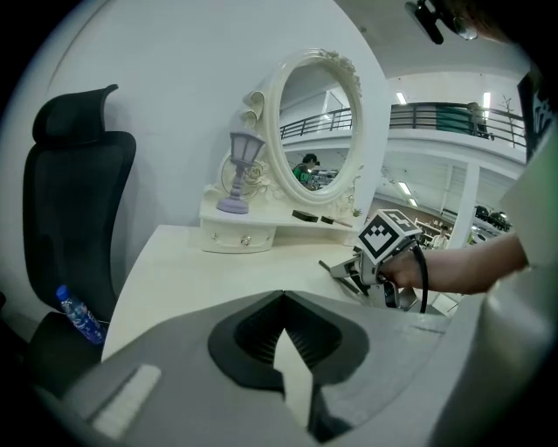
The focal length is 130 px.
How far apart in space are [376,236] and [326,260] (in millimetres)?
221

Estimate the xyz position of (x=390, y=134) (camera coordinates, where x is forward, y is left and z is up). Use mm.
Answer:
(1954, -2332, 1884)

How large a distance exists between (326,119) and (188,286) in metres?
5.107

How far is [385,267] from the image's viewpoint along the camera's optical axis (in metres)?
0.170

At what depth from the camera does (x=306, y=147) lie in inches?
155.86

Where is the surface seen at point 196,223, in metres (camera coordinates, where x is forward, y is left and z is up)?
(0.397, 0.275, 0.001)

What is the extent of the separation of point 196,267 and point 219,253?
2.63 inches

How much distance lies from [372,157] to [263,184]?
0.720 metres

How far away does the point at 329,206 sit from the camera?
0.584m

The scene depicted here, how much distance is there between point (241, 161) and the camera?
0.253 m

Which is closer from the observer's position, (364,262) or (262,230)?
(364,262)

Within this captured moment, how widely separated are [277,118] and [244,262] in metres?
0.395

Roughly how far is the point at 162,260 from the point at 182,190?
24.6 cm

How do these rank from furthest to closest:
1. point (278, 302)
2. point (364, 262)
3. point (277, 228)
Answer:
point (277, 228) > point (364, 262) > point (278, 302)

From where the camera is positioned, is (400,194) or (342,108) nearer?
(342,108)

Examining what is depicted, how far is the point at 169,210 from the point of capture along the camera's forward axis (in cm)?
35.0

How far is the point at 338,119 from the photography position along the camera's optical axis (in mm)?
3230

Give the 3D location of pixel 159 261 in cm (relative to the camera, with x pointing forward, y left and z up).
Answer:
(19.0, 22.0, -6.8)

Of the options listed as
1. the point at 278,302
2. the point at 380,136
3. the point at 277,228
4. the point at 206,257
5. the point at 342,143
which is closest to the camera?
the point at 278,302

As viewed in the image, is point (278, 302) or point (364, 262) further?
point (364, 262)

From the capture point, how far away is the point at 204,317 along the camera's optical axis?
0.061 metres

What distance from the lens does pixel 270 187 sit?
41.2 centimetres

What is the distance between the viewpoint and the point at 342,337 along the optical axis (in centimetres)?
4.6
